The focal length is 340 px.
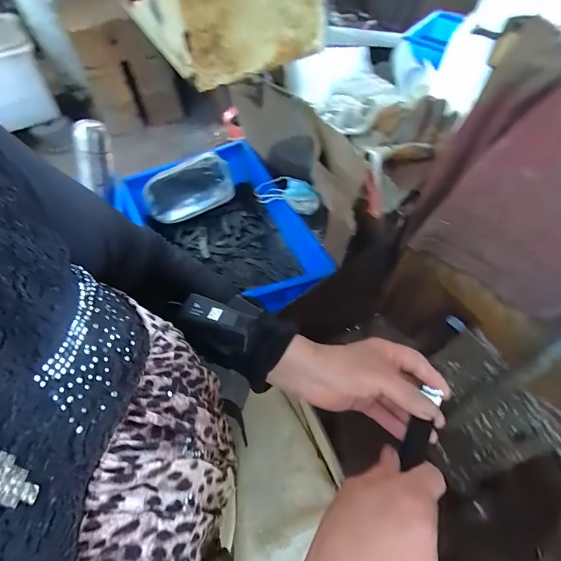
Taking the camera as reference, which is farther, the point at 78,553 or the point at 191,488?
the point at 191,488

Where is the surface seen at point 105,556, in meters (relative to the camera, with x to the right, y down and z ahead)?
(-0.078, 0.123, 0.153)

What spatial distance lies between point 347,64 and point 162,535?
76.9cm

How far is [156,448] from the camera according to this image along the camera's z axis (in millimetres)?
186

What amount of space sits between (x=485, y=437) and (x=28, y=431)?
483 mm

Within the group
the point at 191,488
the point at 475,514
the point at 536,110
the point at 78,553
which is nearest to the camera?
the point at 78,553

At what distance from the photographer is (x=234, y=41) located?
389mm

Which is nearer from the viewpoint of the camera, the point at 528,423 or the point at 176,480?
the point at 176,480

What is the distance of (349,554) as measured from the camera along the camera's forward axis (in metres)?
0.229

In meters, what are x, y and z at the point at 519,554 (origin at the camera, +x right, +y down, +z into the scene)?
(0.320, 0.368, 0.462)

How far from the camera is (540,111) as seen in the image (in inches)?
13.91

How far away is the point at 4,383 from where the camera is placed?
0.152 metres

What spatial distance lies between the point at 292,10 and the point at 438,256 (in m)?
0.353

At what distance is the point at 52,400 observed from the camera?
0.167 meters

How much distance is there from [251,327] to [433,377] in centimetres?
19.1

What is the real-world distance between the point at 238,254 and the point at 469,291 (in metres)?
0.457

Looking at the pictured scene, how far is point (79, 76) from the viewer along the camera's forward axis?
1.821 meters

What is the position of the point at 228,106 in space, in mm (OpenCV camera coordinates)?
(-262, -885, 1745)

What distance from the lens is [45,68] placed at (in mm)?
1852

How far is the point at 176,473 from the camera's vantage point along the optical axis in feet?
0.603

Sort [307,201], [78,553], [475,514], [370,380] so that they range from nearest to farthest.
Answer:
[78,553] < [370,380] < [475,514] < [307,201]

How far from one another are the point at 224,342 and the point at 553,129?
1.246 feet
